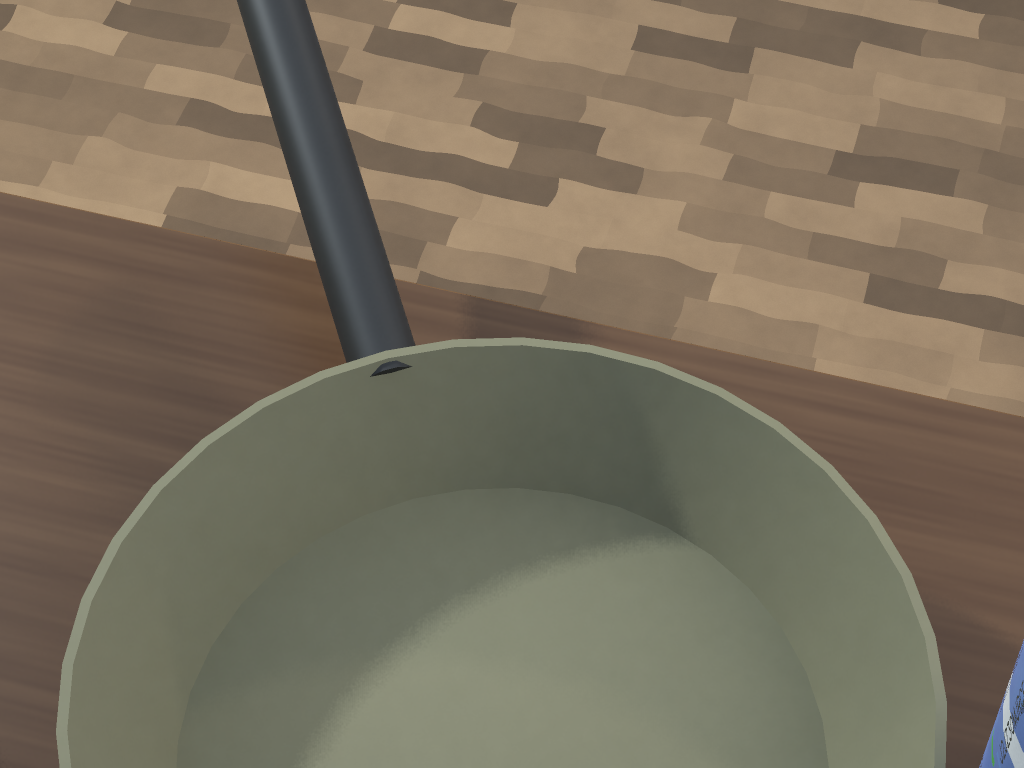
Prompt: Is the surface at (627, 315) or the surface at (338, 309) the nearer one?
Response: The surface at (338, 309).

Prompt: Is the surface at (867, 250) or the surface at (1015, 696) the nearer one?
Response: The surface at (1015, 696).

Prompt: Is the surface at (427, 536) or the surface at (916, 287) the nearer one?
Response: The surface at (427, 536).

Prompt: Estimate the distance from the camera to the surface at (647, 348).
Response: 745 millimeters.

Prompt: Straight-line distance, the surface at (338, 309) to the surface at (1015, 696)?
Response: 248 millimeters.

